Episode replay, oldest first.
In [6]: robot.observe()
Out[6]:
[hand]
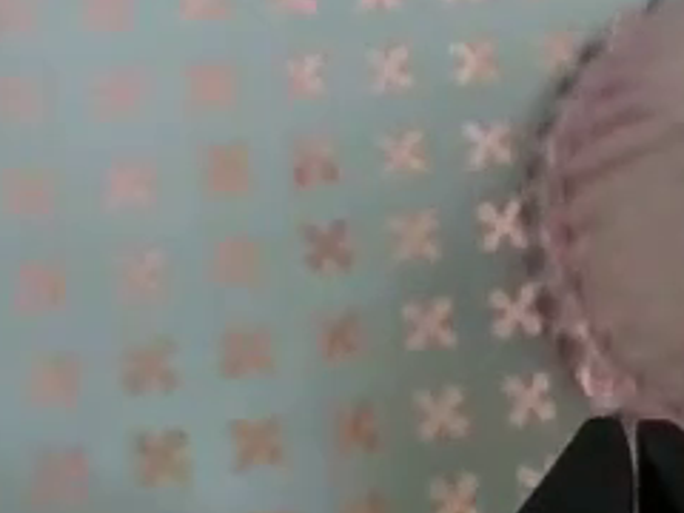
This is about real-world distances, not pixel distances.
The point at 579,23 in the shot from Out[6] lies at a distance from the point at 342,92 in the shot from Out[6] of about 3.7 cm.
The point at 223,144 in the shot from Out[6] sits 14.2 cm from the camera.
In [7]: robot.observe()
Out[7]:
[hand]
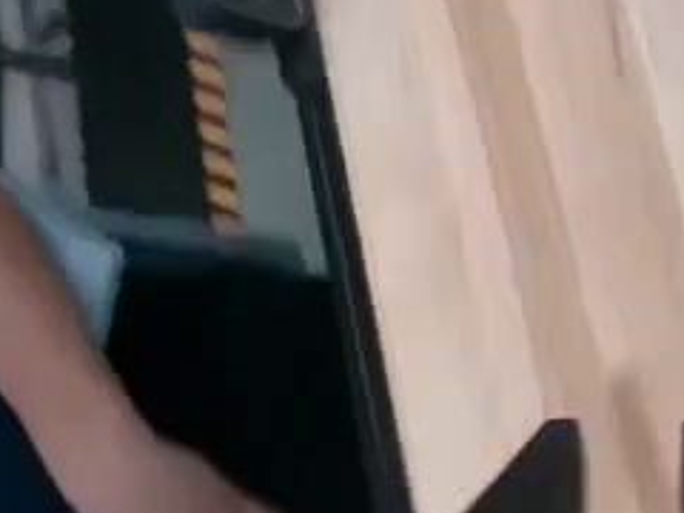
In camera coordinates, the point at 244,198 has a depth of 173.6 cm.
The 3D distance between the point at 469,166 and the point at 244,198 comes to 139.4 cm.
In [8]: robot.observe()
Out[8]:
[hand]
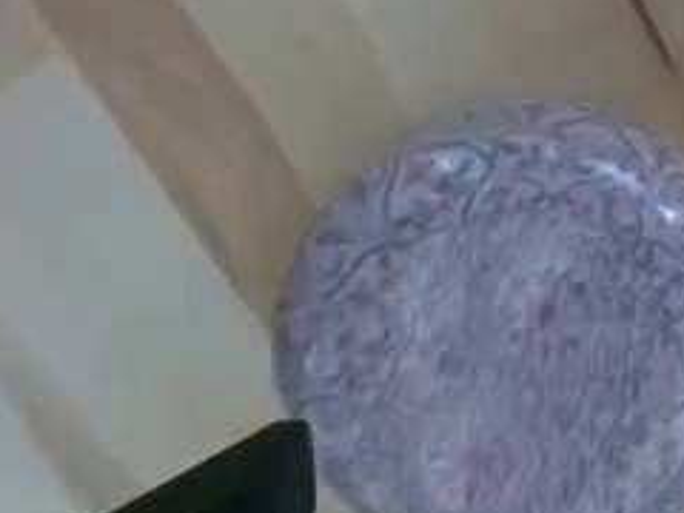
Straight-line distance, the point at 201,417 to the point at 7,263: 4.6 cm.
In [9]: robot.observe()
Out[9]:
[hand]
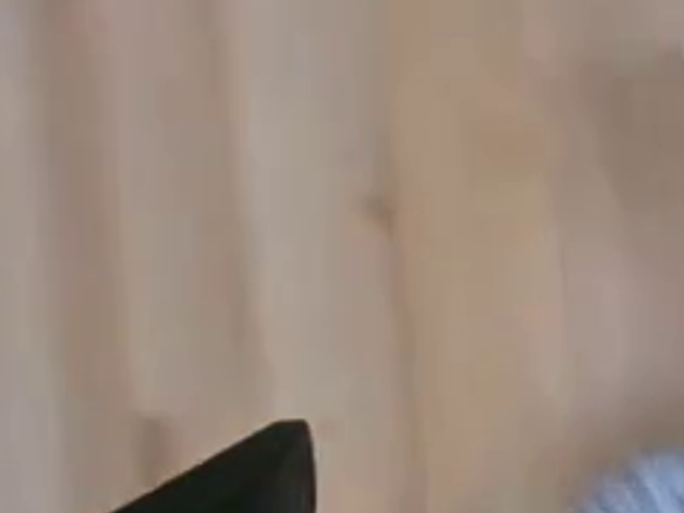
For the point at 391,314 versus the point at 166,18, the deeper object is the point at 166,18.
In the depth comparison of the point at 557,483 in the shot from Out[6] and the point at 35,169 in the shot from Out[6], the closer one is the point at 557,483 in the shot from Out[6].
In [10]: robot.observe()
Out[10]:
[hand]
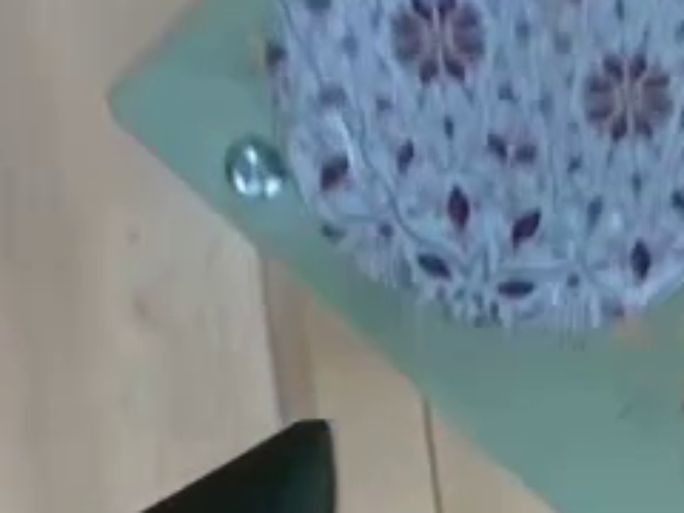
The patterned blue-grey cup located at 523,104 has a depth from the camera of 14.7 cm.
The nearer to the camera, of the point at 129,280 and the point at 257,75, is the point at 257,75.
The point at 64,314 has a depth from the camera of 30.0 cm.
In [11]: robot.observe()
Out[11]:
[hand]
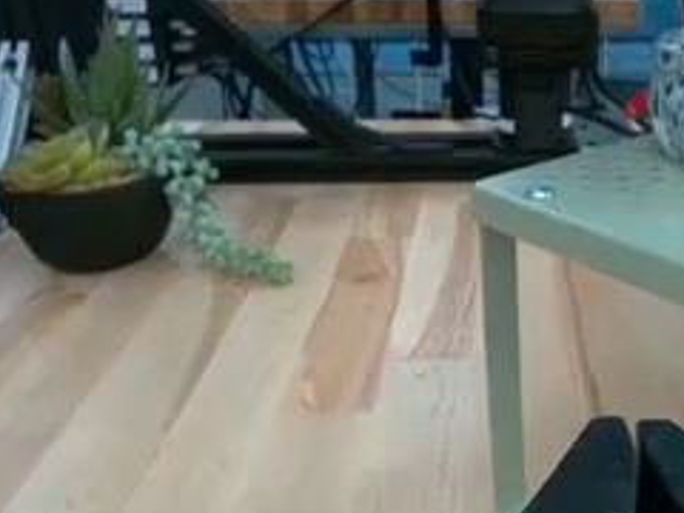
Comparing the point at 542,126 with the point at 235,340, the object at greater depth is the point at 542,126.
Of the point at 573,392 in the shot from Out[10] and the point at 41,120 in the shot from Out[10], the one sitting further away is the point at 41,120 in the shot from Out[10].
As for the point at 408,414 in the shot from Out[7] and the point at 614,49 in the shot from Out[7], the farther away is the point at 408,414 in the shot from Out[7].
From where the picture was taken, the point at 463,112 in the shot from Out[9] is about 27.3 cm away.
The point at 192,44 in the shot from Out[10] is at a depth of 15.4 cm.
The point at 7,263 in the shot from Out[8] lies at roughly 19.5 cm from the camera.
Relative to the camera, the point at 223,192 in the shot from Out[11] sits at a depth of 73.3 cm.
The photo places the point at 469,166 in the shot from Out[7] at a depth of 36.0 cm.
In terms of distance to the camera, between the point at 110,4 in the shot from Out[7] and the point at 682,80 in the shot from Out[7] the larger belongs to the point at 110,4 in the shot from Out[7].
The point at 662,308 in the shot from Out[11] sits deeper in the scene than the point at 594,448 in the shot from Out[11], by 40.0 cm.
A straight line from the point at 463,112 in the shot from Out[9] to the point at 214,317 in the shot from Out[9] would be 9.8 cm long.
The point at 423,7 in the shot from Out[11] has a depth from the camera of 165.1 cm.
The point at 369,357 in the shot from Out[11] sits 47.8 cm from the camera.
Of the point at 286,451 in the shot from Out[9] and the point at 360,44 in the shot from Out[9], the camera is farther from the point at 360,44 in the shot from Out[9].
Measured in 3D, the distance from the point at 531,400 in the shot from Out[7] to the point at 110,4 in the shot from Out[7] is 194.0 cm.
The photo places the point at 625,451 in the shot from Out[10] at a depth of 15.1 cm.
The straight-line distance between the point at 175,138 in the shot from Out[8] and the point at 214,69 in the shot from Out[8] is 1.5 cm.
